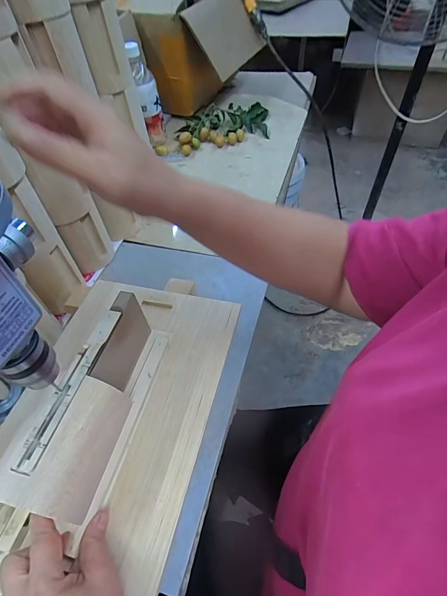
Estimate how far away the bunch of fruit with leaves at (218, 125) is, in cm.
74.7
